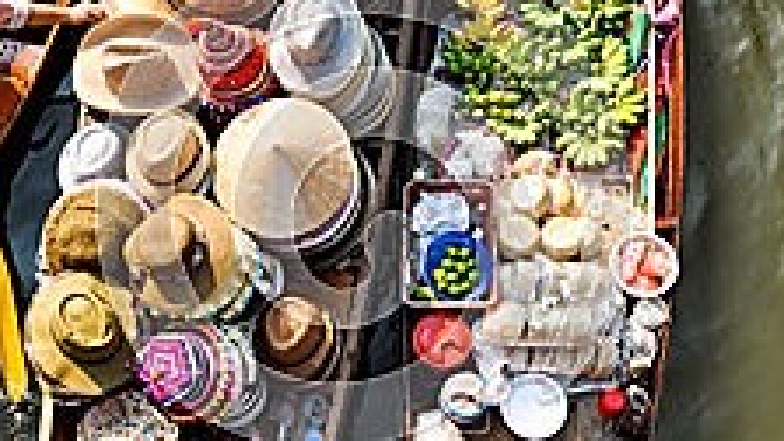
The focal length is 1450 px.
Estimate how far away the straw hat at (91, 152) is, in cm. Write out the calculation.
Edge pixels: (60, 190), (125, 131)
Actual size ≈ 32.5 cm
Size in the image = √((125 - 60)² + (190 - 131)²) = 88 px
Depth = focal length · actual size / size in the image = 1450 · 32.5 / 88 = 535.5 cm
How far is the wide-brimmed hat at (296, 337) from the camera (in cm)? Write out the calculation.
Edge pixels: (296, 296), (296, 379)
Actual size ≈ 30.0 cm
Size in the image = 379 - 296 = 83 px
Depth = focal length · actual size / size in the image = 1450 · 30.0 / 83 = 524.1 cm
